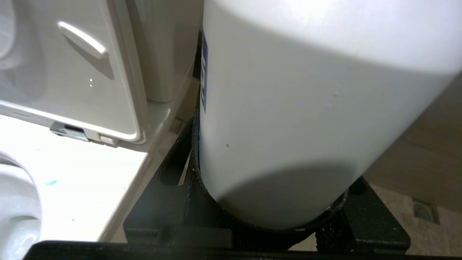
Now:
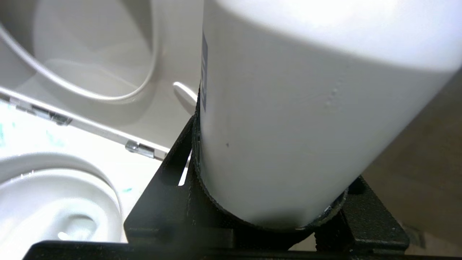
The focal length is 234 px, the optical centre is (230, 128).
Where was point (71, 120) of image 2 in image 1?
out of view
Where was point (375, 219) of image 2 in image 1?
on the gripper
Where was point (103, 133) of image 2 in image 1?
[19, 115]
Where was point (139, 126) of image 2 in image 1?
[52, 100]
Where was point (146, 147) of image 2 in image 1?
[73, 127]
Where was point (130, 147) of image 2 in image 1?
[56, 130]
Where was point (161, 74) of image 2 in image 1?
[34, 11]
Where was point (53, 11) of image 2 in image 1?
out of view
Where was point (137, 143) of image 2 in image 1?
[63, 124]
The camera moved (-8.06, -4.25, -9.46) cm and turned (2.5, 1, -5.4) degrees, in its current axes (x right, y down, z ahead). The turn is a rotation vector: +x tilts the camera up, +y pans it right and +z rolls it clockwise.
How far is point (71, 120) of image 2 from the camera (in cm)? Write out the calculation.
In image 1: out of view, so can't triangulate
Depth ≈ 44.2 cm
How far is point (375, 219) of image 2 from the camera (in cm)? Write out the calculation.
In image 1: it moves with the camera, so can't triangulate
Depth ≈ 7.2 cm
